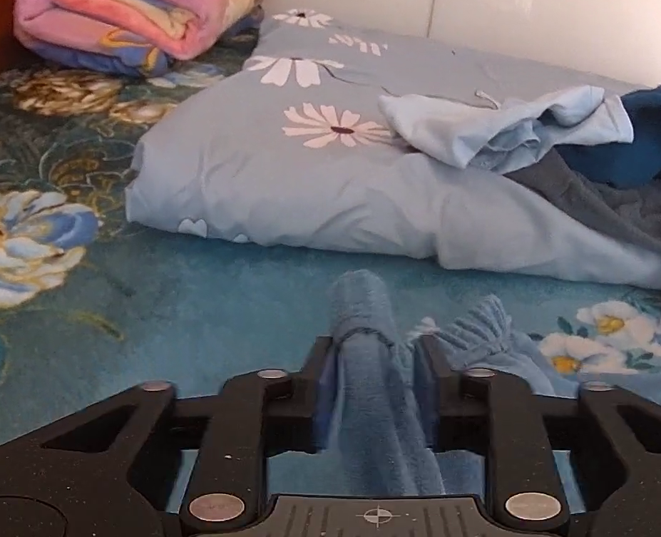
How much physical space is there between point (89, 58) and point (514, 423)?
0.94 metres

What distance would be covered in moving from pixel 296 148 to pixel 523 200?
0.19 meters

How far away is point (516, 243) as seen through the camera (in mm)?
417

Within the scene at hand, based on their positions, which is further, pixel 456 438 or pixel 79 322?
pixel 79 322

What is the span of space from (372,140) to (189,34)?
1.817 ft

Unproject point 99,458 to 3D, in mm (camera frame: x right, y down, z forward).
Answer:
(-35, 29, 72)

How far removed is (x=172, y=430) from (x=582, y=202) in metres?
0.41

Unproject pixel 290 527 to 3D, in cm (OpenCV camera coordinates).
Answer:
(-0.5, 3.2, 6.0)

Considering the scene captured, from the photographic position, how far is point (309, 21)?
47.86 inches

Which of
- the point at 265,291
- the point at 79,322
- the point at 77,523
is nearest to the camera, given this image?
the point at 77,523

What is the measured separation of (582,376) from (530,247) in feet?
0.40

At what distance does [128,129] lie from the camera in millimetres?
644

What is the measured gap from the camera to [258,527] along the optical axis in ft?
0.20

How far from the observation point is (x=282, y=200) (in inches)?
15.84

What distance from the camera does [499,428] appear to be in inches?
3.17

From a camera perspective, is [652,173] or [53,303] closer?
[53,303]

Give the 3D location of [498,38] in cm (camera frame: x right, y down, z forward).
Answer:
(55.1, -76.4, 159.5)

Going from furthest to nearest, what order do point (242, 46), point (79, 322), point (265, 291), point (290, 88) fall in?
point (242, 46) → point (290, 88) → point (265, 291) → point (79, 322)

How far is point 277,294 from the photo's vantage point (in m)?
0.40

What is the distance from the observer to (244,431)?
0.08 m

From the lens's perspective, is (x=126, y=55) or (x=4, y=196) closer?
(x=4, y=196)

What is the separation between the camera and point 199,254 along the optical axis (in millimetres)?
427

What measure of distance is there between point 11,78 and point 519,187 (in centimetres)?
83.8
